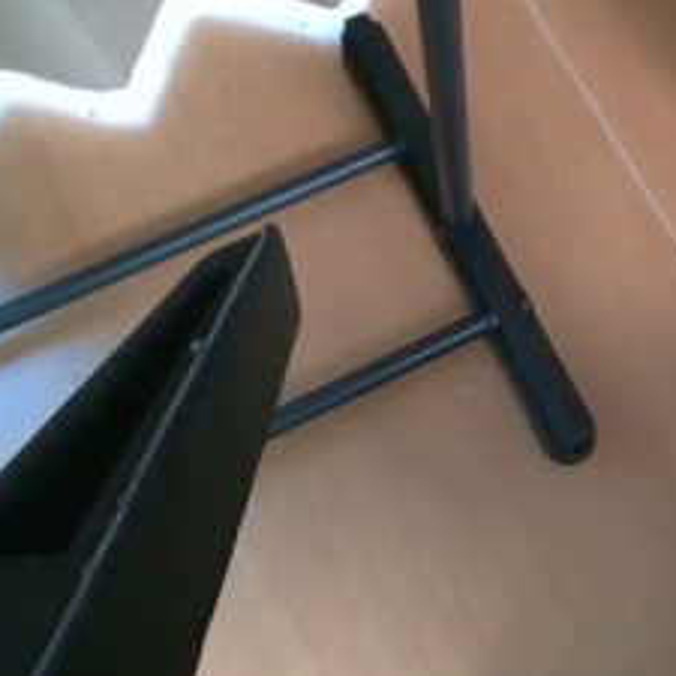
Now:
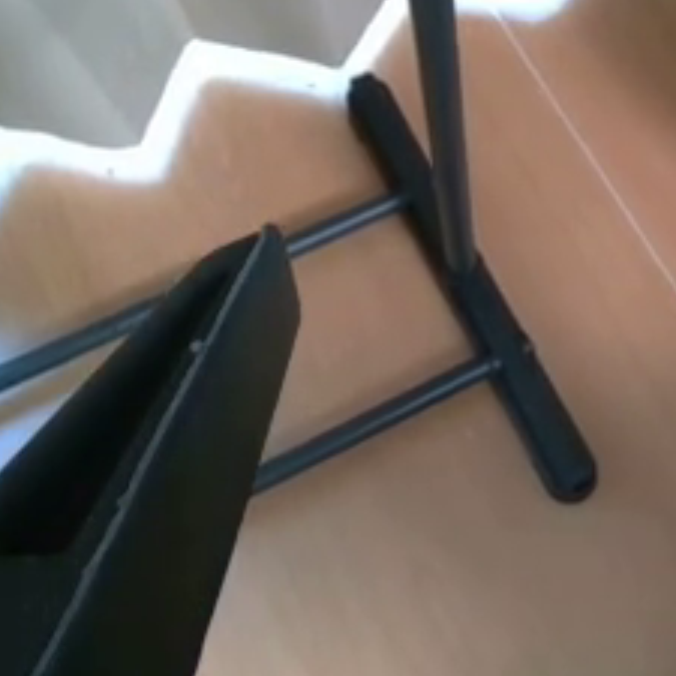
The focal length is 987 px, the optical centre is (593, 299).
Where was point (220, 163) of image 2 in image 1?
[209, 106]
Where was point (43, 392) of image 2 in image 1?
[28, 342]
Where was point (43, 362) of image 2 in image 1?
[27, 310]
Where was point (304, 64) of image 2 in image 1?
[297, 3]
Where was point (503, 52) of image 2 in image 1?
out of view
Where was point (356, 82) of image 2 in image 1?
[350, 23]
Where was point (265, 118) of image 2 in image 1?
[256, 59]
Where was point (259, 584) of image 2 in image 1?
[250, 542]
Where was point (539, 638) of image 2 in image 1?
[534, 601]
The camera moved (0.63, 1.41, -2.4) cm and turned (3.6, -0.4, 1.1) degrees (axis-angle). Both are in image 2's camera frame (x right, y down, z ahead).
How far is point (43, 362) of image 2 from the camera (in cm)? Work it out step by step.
Match in image 1: (27, 310)
Lens distortion: small
Without the rotation = (27, 310) rotated by (-3.6, 0.4, -1.1) degrees = (35, 383)
Disparity in y = 383 - 362 = 21 px
Pixels from centre = 383 - 299 = 84 px
Depth = (focal length * move down - pixels from centre * move ahead) / disparity = (987 * 1.41 - 84 * (-2.4)) / 21 = (1391.67 - (-201.6)) / 21 = 1593.27 / 21 = 75.9 cm
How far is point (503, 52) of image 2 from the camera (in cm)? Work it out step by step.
Match in image 1: out of view, so can't triangulate
Depth by eye ≈ 91.0 cm
